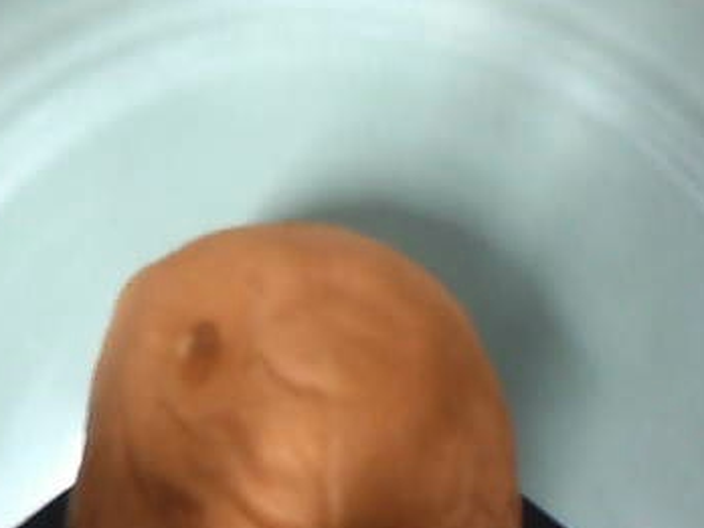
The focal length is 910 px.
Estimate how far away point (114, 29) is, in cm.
13.6
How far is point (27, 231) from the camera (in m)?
0.140
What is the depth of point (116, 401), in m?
0.092
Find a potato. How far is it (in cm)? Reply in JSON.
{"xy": [296, 500], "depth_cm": 8.0}
